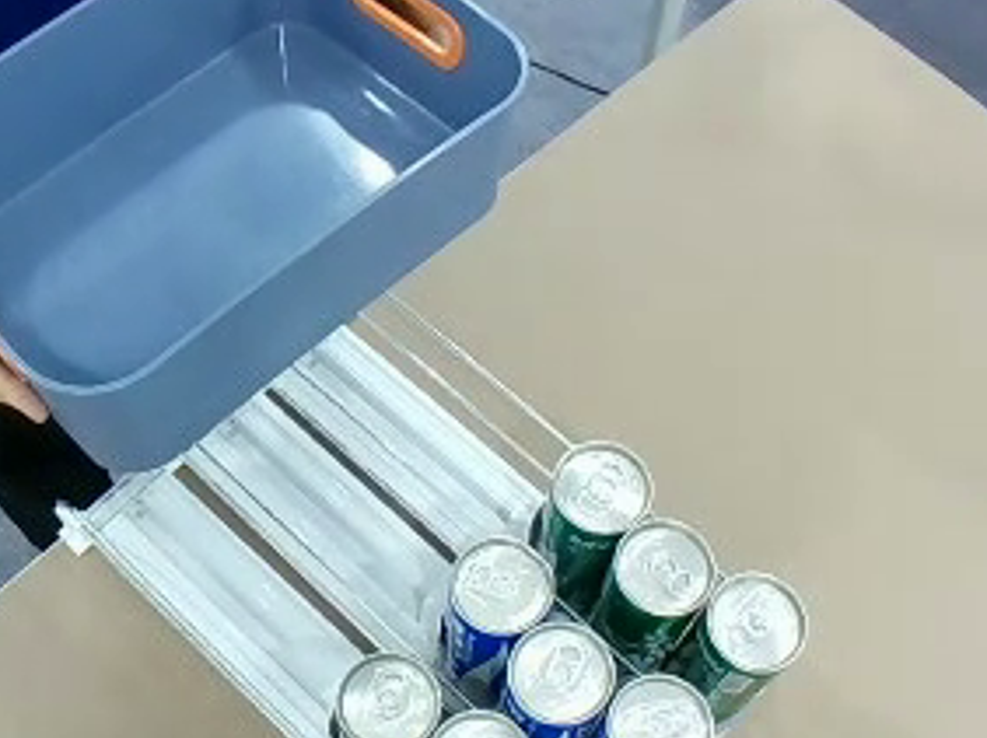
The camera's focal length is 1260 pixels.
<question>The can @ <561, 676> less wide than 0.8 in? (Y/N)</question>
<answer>N</answer>
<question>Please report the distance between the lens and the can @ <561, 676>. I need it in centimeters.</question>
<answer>I'd say 59.1 cm.</answer>
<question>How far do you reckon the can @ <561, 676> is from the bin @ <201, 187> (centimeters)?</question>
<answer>31.1 cm</answer>
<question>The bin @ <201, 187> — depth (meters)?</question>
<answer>Depth: 0.642 m.</answer>
